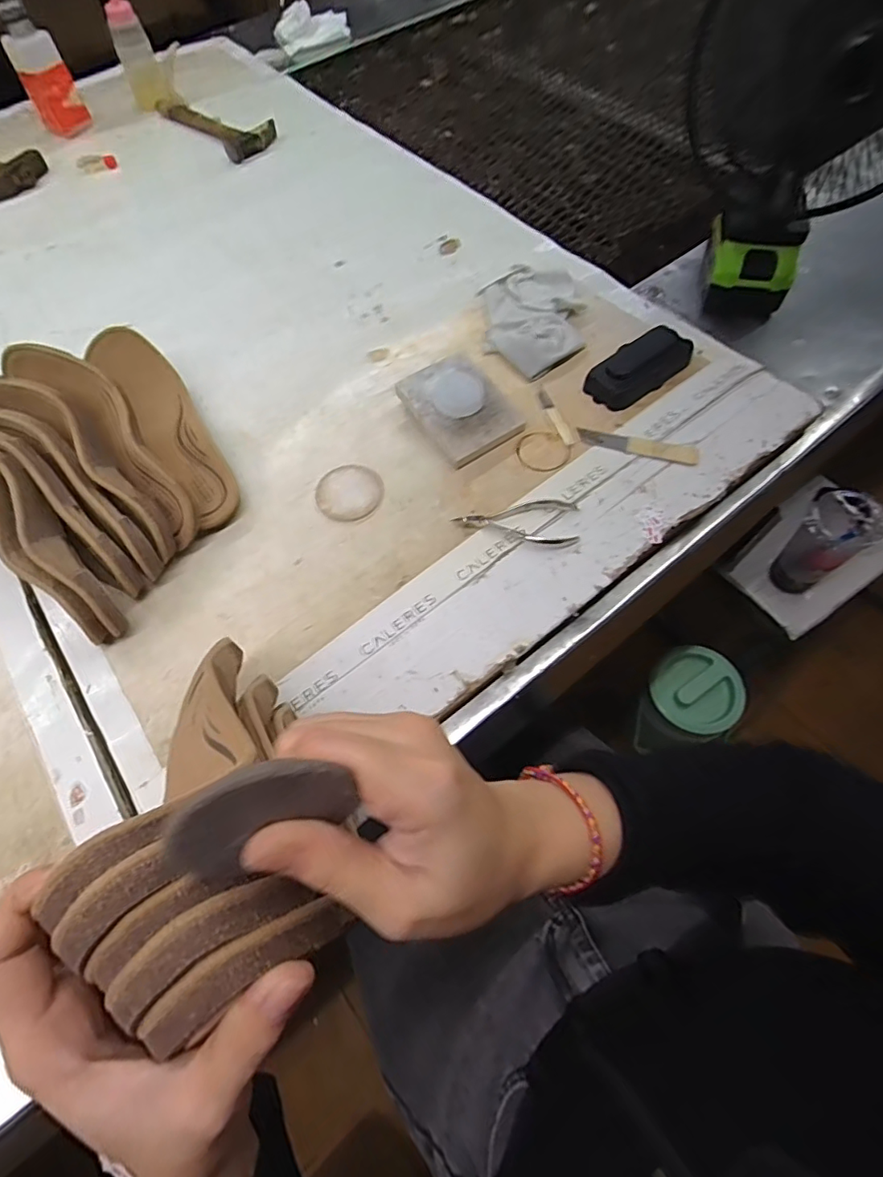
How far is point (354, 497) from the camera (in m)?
0.49
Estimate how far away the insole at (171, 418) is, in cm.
49.8
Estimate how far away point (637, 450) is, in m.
0.49
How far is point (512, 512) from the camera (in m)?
0.45
